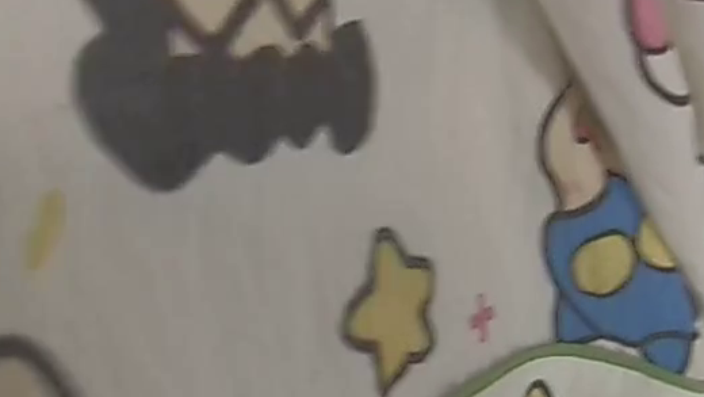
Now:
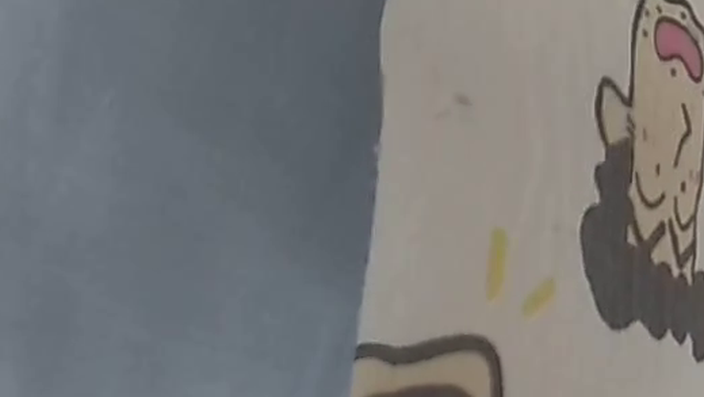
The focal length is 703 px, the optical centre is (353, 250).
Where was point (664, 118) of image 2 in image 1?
moved
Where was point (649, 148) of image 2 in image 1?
moved
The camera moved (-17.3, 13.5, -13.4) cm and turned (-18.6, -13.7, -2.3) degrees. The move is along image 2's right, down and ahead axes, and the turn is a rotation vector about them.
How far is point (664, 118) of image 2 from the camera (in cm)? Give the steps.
Same point in image 1: it moved, so can't triangulate
Depth by eye ≈ 10.5 cm
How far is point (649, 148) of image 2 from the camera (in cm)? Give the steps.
Same point in image 1: it moved, so can't triangulate
Depth by eye ≈ 10.1 cm
